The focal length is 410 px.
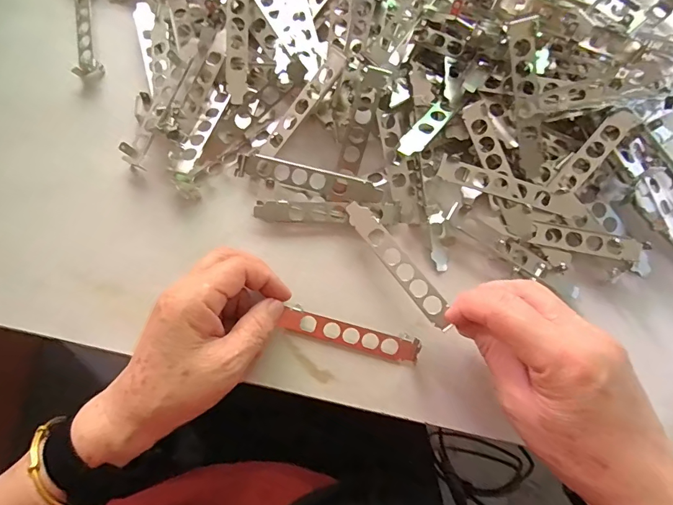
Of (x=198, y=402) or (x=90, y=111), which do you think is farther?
(x=90, y=111)

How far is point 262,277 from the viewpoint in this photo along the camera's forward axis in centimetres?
29.4

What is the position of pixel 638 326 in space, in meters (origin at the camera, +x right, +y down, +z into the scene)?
(0.241, 0.060, 0.348)

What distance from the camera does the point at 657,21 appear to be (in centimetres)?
41.0

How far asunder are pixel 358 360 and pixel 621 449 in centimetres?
16.6

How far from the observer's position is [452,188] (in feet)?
1.210

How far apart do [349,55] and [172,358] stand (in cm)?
28.0

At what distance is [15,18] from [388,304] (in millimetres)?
448

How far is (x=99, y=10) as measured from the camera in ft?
1.248

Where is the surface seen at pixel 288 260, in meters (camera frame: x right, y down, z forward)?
(-0.041, 0.007, 0.344)

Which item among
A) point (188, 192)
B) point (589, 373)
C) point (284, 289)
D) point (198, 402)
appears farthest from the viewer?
point (188, 192)

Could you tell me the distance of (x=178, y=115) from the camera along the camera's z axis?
0.346 metres

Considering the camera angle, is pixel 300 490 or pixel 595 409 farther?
pixel 300 490

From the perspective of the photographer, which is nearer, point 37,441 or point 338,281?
point 37,441

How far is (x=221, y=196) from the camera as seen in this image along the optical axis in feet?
1.153

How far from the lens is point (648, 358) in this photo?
1.119 ft

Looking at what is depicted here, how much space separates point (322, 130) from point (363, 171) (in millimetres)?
53

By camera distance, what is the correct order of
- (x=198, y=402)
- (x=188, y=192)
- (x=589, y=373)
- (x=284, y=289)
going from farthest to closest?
(x=188, y=192)
(x=284, y=289)
(x=198, y=402)
(x=589, y=373)

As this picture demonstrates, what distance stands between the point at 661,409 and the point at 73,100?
1.781 feet

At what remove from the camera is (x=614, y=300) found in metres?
0.356

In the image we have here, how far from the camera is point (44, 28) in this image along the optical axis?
403mm

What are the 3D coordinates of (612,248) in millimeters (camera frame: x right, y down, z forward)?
(220, -3, 346)

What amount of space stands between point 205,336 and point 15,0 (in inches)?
15.42
